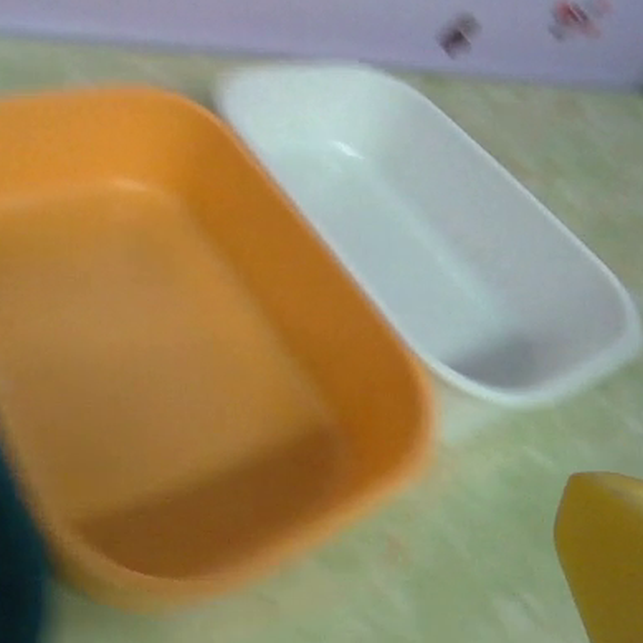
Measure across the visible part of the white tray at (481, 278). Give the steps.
Physical size ≈ 24.7 cm
Edge pixels: (265, 64), (587, 386)
Size in the image = √((587 - 265)² + (386 - 64)²) = 455 px
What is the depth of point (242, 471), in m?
0.284
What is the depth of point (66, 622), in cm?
23.1
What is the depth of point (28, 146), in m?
0.333
